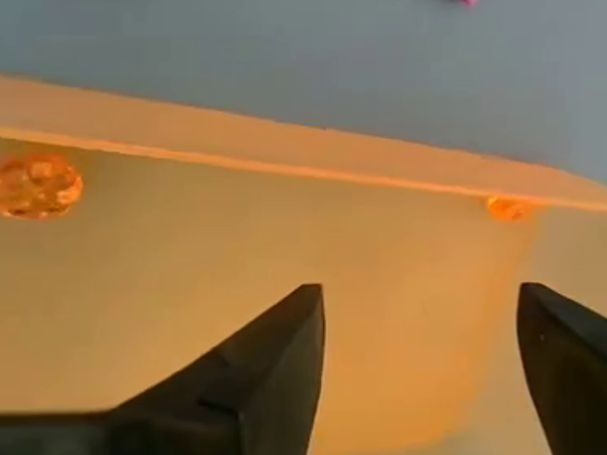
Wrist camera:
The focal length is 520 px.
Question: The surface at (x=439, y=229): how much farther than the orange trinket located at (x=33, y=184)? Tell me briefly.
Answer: About 5.3 cm.

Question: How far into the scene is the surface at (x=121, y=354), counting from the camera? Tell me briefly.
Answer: About 20.8 cm.

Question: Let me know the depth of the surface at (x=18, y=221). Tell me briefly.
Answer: 17.8 cm or so.

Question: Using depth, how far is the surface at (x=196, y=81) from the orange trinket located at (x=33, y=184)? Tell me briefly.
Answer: Roughly 5.7 cm.

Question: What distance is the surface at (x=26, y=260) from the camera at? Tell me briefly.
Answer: The depth is 18.4 cm.

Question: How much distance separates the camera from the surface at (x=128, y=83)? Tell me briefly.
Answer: About 16.7 cm.

